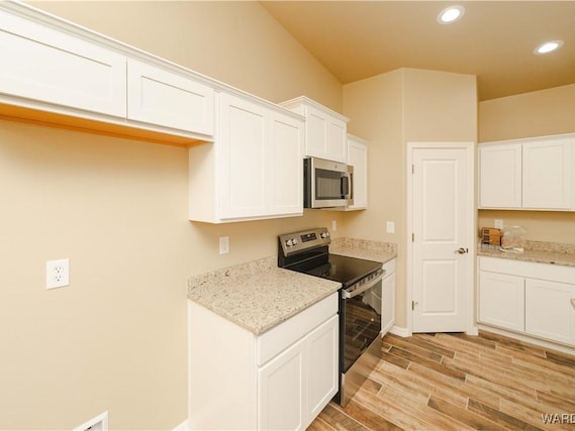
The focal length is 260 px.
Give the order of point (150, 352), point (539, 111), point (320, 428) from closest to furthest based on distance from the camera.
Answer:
point (150, 352), point (320, 428), point (539, 111)

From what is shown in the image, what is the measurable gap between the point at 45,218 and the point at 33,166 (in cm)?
23

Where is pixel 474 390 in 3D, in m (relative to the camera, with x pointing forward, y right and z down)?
(2.20, 1.51, 1.43)

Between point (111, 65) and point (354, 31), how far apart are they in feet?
7.25

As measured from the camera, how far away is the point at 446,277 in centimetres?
312

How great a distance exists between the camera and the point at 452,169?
309cm

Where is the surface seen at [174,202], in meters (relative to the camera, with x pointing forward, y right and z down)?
(1.61, -0.72, -0.08)

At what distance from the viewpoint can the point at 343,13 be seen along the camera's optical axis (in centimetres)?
221

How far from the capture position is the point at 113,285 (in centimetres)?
134

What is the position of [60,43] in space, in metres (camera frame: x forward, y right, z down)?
(0.91, -0.84, -0.63)

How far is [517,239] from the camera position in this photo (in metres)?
3.41

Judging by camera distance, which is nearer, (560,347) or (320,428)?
(320,428)

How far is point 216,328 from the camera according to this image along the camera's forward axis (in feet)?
4.90

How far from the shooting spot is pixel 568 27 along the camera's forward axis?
2338mm

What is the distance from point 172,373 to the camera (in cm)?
162

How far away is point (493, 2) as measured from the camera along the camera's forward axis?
207cm

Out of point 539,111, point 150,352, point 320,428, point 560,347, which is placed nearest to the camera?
point 150,352

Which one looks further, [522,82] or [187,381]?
[522,82]

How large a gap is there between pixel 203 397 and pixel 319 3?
300 centimetres

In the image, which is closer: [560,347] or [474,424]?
[474,424]

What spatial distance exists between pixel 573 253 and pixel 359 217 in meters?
2.48

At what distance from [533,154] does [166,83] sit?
387cm

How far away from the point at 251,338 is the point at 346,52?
286 centimetres
